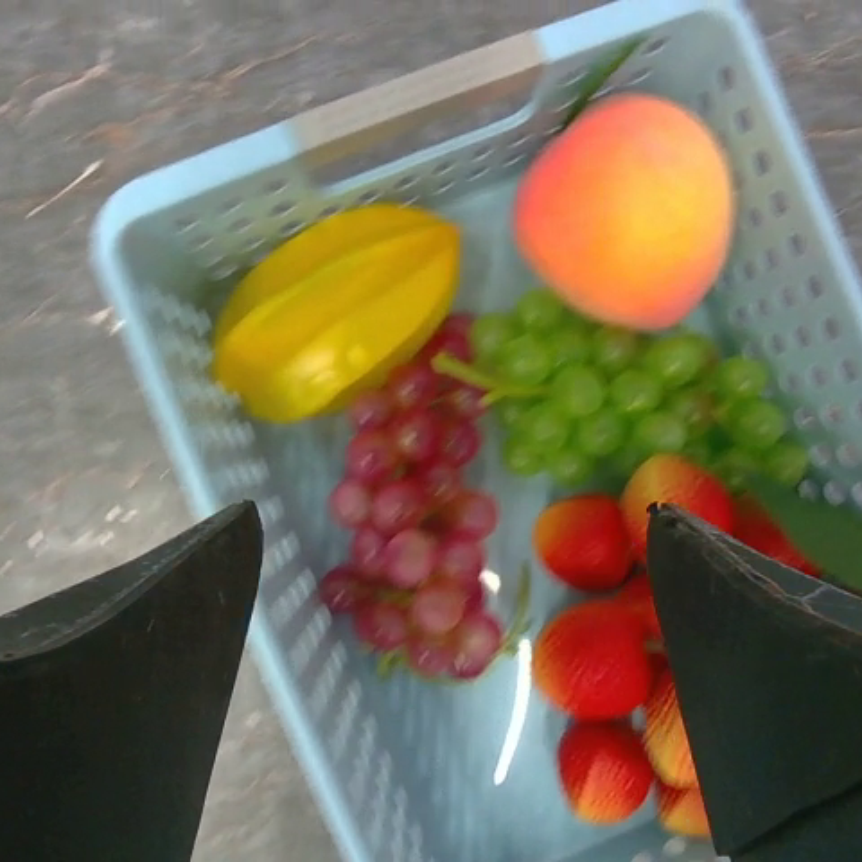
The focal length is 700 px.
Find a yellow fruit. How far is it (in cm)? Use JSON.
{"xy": [349, 297], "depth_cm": 22.6}
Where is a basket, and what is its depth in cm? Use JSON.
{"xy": [437, 773], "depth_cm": 28.1}
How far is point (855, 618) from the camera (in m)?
0.085
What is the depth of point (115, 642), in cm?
8.7
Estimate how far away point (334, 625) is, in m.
0.265
